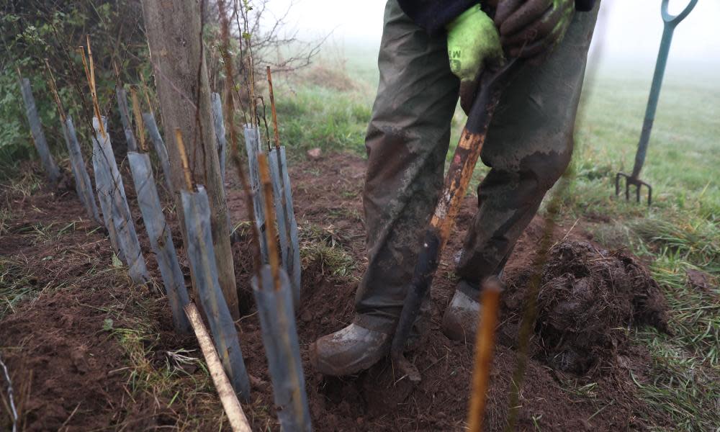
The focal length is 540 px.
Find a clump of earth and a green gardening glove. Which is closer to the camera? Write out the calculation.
Clump of earth: pixel (593, 304), depth ~ 150.0 cm
Green gardening glove: pixel (472, 50), depth ~ 120.7 cm
Depths: 120.7 < 150.0
Closer: green gardening glove
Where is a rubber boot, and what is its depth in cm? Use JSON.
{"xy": [358, 348], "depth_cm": 133.7}
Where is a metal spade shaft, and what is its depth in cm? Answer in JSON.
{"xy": [448, 210], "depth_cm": 119.9}
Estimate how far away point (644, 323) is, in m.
1.68
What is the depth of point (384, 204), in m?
1.37
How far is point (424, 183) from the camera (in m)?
1.38
